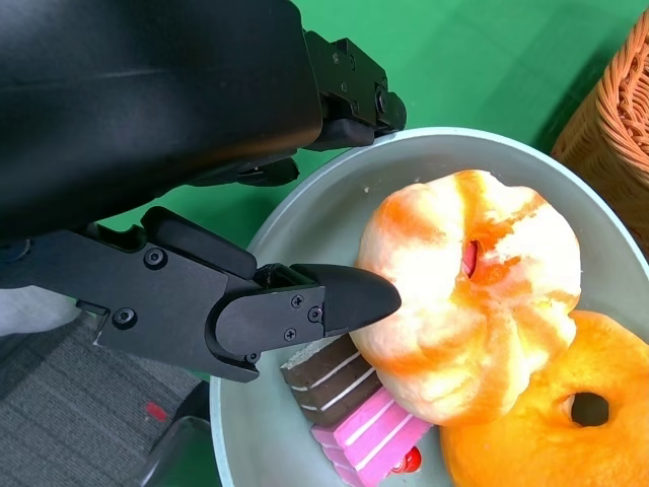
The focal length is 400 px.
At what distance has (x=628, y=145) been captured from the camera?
0.193m

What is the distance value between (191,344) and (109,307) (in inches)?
0.87

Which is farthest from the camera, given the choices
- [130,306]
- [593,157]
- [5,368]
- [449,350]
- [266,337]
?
[5,368]

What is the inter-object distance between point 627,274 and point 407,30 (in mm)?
212

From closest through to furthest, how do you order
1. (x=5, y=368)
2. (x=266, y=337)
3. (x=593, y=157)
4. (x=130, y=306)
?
(x=130, y=306) < (x=266, y=337) < (x=593, y=157) < (x=5, y=368)

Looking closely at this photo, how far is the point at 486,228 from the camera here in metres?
0.155

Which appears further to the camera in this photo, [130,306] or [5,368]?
[5,368]

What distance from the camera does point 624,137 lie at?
0.636ft

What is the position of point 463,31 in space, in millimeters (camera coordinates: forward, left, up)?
(292, -99, 159)

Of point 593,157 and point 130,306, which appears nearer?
point 130,306

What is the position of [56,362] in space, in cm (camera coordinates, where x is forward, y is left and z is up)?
(84.6, 59.8, -25.7)

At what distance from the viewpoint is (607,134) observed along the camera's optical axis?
0.644 ft

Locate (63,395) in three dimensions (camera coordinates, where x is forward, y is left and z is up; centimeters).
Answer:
(84.0, 57.9, -32.5)

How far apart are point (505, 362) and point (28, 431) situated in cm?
103.2

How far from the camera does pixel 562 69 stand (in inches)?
12.10

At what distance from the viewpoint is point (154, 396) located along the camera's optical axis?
0.876 metres

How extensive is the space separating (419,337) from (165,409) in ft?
2.951

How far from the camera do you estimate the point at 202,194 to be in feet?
0.769

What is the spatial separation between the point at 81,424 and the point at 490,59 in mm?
1004

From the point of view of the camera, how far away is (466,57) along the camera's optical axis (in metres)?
0.289

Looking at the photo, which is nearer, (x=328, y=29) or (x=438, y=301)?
(x=438, y=301)

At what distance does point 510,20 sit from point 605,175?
148 millimetres

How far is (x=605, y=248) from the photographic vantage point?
183 mm
